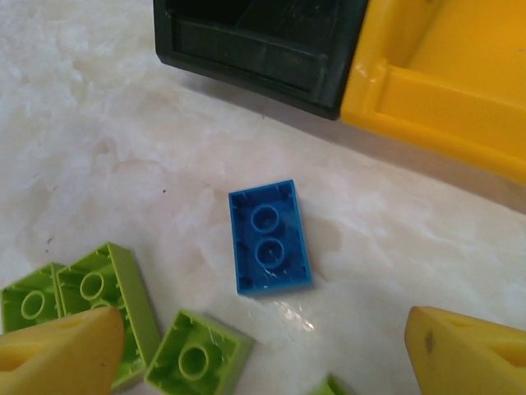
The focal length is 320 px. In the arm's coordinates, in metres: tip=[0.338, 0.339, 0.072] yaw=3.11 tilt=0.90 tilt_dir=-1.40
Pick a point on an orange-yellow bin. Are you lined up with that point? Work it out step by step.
Orange-yellow bin: pixel (437, 81)
Where the gripper would land, going straight down: (297, 331)
Offset right in the picture ≈ 0.066 m
Offset up in the picture ≈ 0.088 m
Picture right, in the arm's axes = (cos(yaw), sin(yaw)) = (cos(3.11), sin(3.11)) = (-1.000, 0.032)
Picture up, in the arm's axes = (-sin(yaw), cos(yaw)) = (-0.032, -1.000)
Move = offset right × picture right + offset up × picture up = 0.066 × (-1.000, 0.032) + 0.088 × (-0.032, -1.000) = (-0.069, -0.086) m
Goal = tip + move = (0.338, 0.339) + (-0.069, -0.086) = (0.269, 0.253) m
Length of the move = √((-0.069)² + (-0.086)²) = 0.110 m
Lined up (within 0.02 m)? 0.110 ≥ 0.02, so no
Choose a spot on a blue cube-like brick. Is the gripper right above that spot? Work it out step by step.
Blue cube-like brick: pixel (267, 234)
Where the gripper would land, going straight down: (297, 331)
Offset right in the picture ≈ -0.008 m
Offset up in the picture ≈ 0.041 m
Picture right, in the arm's axes = (cos(yaw), sin(yaw)) = (cos(3.11), sin(3.11)) = (-1.000, 0.032)
Picture up, in the arm's axes = (-sin(yaw), cos(yaw)) = (-0.032, -1.000)
Move = offset right × picture right + offset up × picture up = -0.008 × (-1.000, 0.032) + 0.041 × (-0.032, -1.000) = (0.007, -0.041) m
Goal = tip + move = (0.338, 0.339) + (0.007, -0.041) = (0.345, 0.298) m
Length of the move = √(0.007² + (-0.041)²) = 0.042 m
Lined up (within 0.02 m)? 0.042 ≥ 0.02, so no
